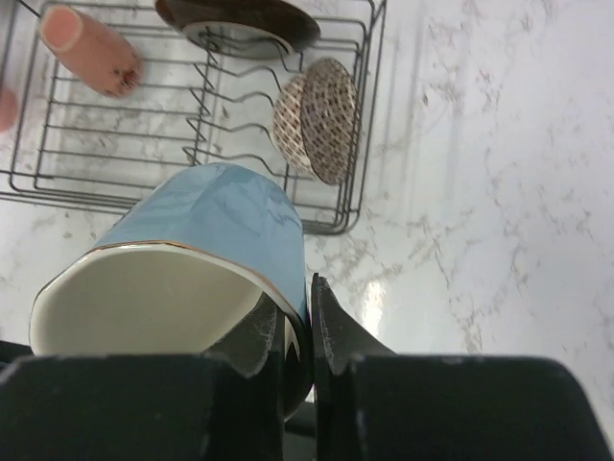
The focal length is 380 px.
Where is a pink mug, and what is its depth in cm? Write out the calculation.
Location: (90, 50)
Edges: (72, 71), (108, 28)
Apparent span = √((108 - 72)² + (71 - 28)²) = 56 px
True span ≈ 5.8 cm
Distance = focal length · true span / apparent span = 380 · 5.8 / 56 = 39.4 cm
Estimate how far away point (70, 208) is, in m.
0.460
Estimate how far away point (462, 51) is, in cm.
43.0
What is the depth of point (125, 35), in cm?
47.1
